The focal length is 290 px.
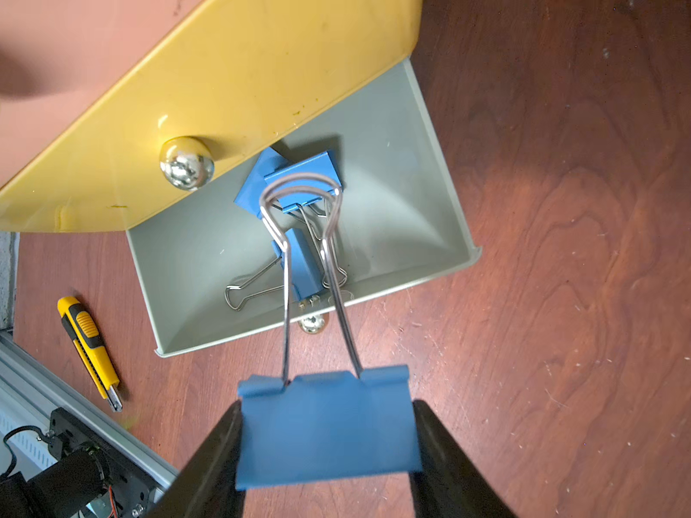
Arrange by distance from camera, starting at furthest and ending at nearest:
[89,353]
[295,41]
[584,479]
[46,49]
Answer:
[89,353]
[584,479]
[295,41]
[46,49]

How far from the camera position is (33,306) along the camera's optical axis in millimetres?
405

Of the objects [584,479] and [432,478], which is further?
[584,479]

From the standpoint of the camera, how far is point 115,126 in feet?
0.30

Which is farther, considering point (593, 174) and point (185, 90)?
point (593, 174)

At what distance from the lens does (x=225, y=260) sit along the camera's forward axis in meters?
0.25

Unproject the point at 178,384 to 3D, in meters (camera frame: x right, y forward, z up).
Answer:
(-0.195, 0.331, -0.136)

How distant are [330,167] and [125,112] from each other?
132 millimetres

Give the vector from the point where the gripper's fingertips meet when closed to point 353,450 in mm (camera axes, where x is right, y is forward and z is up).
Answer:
(6, -21, 4)

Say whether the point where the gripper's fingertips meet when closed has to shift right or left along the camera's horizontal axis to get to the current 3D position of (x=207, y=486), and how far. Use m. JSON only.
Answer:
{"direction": "left", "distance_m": 0.025}

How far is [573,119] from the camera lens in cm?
19.9

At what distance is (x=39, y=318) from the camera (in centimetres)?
40.5

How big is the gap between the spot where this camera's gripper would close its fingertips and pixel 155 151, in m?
0.12

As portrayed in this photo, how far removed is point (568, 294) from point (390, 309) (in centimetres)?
12.5

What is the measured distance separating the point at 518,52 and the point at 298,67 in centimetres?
18.3

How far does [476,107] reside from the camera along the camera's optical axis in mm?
214

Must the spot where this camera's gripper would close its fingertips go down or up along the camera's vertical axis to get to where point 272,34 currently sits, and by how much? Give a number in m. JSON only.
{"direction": "up", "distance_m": 0.111}

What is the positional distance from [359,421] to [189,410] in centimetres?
33.5

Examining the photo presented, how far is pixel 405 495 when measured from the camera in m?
0.26

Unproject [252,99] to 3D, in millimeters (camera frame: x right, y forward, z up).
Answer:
(-36, 109, 57)

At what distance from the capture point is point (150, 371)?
0.34 m

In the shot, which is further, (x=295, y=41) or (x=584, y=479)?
(x=584, y=479)

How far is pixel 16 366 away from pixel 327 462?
0.64 metres

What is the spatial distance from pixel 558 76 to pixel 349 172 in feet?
0.49

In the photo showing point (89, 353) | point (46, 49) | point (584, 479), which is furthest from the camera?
point (89, 353)

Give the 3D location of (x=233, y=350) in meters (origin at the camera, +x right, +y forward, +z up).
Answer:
(-0.118, 0.301, -0.089)

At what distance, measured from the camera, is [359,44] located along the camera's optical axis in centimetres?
10.4
